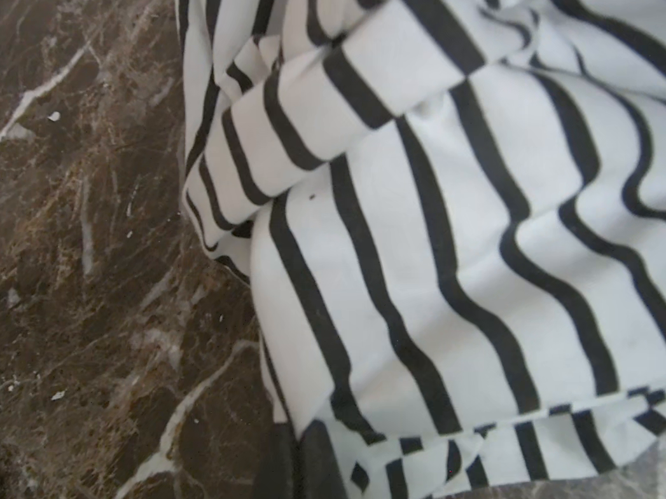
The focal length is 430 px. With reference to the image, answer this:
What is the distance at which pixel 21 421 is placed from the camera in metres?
0.189

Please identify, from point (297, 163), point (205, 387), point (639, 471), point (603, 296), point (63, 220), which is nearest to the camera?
point (297, 163)

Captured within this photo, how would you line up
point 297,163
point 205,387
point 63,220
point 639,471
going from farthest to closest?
point 63,220
point 205,387
point 639,471
point 297,163

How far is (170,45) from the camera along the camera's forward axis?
0.585 feet

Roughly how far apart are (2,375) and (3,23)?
0.558 ft

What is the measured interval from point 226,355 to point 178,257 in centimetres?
4.2

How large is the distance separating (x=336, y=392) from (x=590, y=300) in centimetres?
6.5

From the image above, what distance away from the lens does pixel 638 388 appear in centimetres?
11.6

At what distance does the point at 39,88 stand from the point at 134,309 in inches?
4.69

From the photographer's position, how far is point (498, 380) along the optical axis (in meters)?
0.112

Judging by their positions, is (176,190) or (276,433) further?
(176,190)

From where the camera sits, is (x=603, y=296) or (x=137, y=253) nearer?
(x=603, y=296)

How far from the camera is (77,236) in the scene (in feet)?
0.609

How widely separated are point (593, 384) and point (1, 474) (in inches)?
9.20

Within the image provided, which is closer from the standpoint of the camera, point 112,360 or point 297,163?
point 297,163

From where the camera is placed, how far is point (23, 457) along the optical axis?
18.7 cm

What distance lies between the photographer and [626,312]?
4.44 inches

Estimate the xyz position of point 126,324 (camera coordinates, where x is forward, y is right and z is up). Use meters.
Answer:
(0.178, -0.088, -0.029)

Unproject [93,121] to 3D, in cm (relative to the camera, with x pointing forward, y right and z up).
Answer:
(18.7, -11.3, 5.6)

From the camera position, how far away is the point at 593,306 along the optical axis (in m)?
0.112

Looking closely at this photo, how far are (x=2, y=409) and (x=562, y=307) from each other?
22.9 centimetres

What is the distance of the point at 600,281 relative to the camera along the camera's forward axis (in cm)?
11.2

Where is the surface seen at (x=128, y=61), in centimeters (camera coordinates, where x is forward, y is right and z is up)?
(18.3, -9.5, 8.2)
